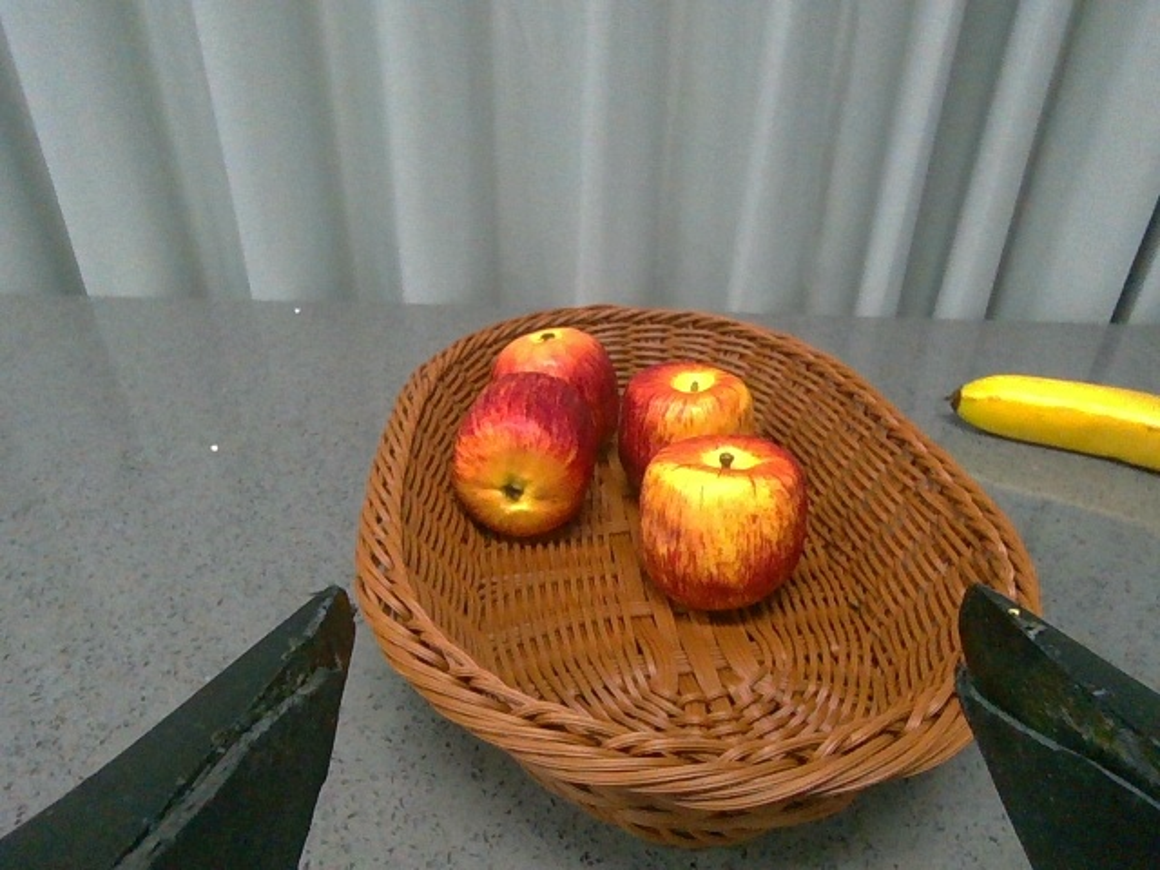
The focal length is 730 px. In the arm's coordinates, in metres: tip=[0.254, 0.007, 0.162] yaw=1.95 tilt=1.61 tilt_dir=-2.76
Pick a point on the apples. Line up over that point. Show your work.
Apples: at (720, 522)
Where the gripper would land: below the image
Gap right in the image ~ 0.043 m
Gap up in the image ~ 0.139 m
Image right, in the arm's axes = (cos(yaw), sin(yaw)) = (cos(1.95), sin(1.95)) = (-0.370, 0.929)
Image up, in the arm's axes = (-sin(yaw), cos(yaw)) = (-0.929, -0.370)
Move = gap right * image right + gap up * image up = 0.043 * (-0.370, 0.929) + 0.139 * (-0.929, -0.370) = (-0.145, -0.011) m
New position = tip + move = (0.254, 0.007) + (-0.145, -0.011) = (0.109, -0.004) m
Distance to move = sqrt((-0.145)**2 + (-0.011)**2) = 0.145 m
Lined up already (within 0.02 m)? 0.145 >= 0.02, so no
